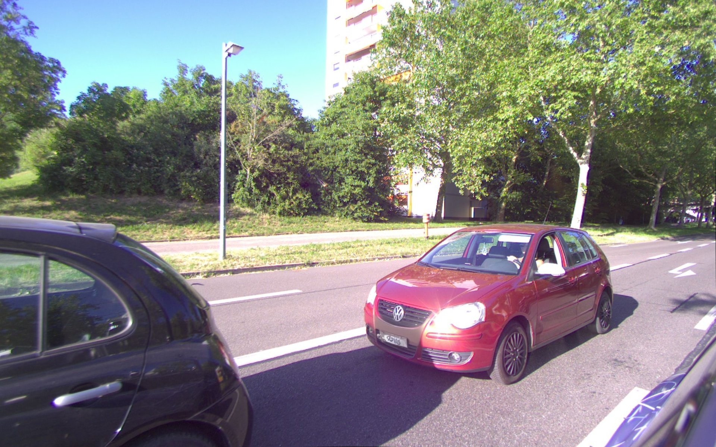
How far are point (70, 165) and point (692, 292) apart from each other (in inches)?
977

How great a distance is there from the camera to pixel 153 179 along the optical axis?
19.9 metres

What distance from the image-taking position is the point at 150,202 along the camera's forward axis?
746 inches

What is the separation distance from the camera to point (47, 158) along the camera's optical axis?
62.2 ft

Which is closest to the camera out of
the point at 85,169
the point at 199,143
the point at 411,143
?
the point at 85,169

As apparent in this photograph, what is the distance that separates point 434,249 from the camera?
16.1 feet

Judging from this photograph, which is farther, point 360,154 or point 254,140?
point 360,154

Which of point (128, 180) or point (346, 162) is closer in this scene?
point (128, 180)

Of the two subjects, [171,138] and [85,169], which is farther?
[171,138]

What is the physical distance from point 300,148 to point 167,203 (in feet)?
25.7

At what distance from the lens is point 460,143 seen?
79.9 ft

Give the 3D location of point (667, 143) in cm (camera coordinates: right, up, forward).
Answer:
(2699, 621, 3175)

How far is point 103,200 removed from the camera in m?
18.4

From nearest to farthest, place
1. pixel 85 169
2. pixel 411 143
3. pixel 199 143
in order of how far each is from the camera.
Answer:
pixel 85 169
pixel 199 143
pixel 411 143

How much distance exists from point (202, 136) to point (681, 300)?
2301 cm

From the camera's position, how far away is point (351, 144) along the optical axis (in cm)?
2466

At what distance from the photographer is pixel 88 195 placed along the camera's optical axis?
18553mm

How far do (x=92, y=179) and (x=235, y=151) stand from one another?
7259 millimetres

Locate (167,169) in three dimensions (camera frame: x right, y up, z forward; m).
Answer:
(-10.03, 2.60, 20.04)

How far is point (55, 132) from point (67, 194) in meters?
3.77

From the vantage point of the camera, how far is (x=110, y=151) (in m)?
18.6

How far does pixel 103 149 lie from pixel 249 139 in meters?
7.33

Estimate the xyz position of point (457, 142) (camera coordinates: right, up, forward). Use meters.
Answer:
(6.87, 4.83, 24.29)
